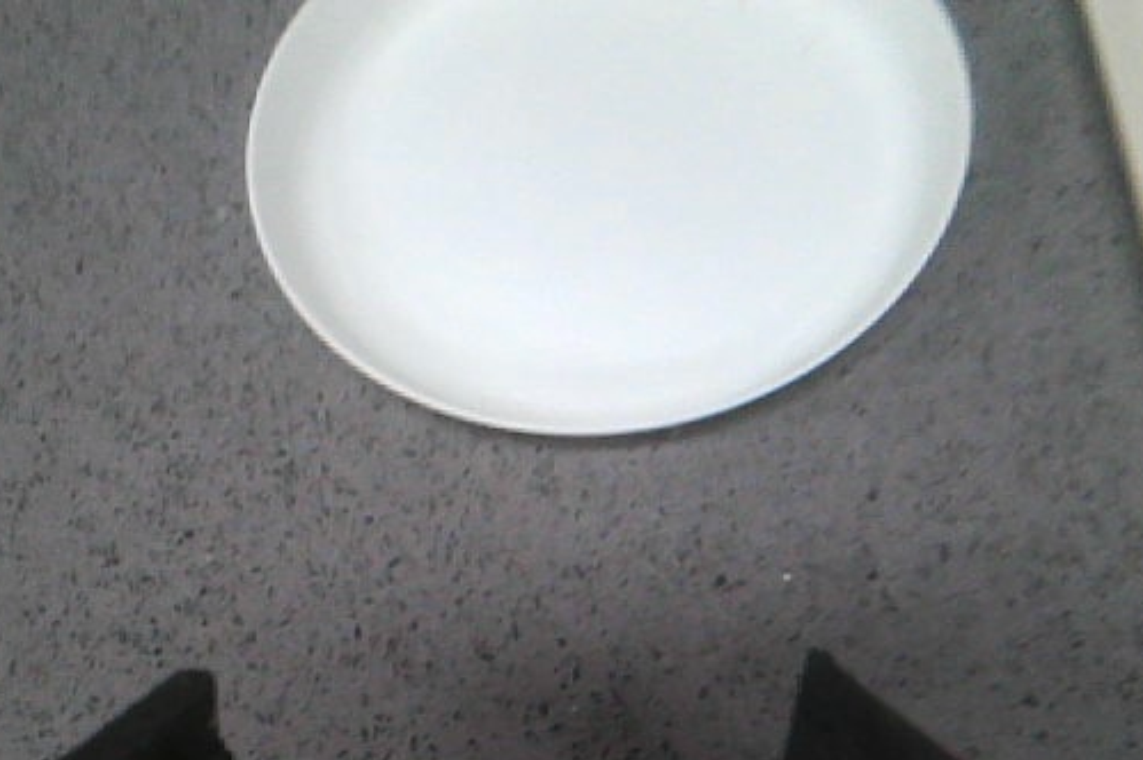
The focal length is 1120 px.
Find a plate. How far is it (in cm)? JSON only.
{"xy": [560, 216], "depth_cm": 30.5}
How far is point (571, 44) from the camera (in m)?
0.326
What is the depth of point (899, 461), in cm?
26.4
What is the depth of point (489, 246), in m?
0.305
